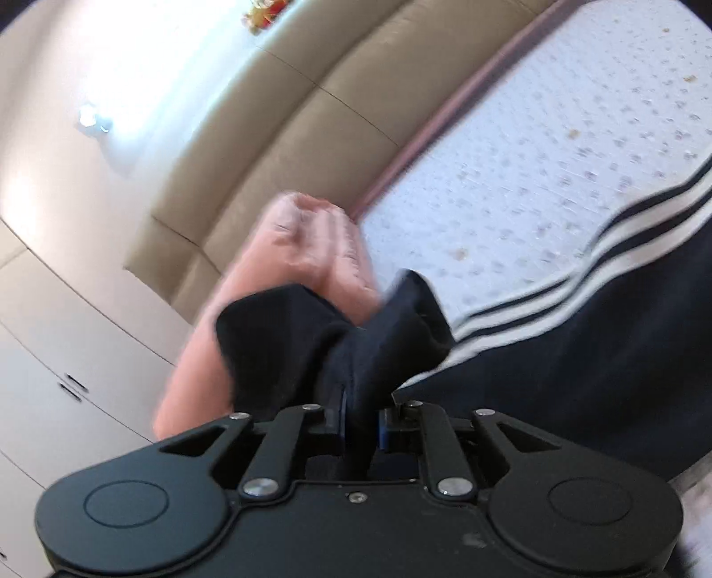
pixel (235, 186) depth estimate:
958 mm
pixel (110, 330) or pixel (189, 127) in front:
pixel (189, 127)
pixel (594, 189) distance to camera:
250 mm
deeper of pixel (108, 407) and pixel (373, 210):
pixel (108, 407)
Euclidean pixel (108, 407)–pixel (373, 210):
1398 mm
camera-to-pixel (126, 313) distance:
1411 mm
